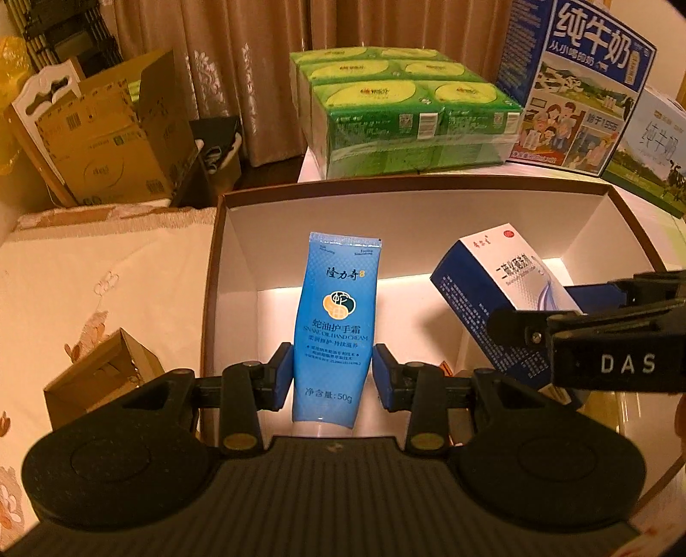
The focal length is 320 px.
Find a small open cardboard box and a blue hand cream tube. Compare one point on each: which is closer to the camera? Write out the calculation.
Small open cardboard box: at (99, 377), depth: about 42.0 cm
Blue hand cream tube: at (337, 309), depth: about 16.4 cm
Comparison: 16.4 < 42.0
Answer: blue hand cream tube
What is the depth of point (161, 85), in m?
0.669
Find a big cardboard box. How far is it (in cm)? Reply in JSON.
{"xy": [107, 137], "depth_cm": 63.5}
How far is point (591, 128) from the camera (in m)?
0.328
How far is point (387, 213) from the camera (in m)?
0.217
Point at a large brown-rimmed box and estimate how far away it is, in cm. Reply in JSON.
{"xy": [386, 184], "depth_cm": 19.9}
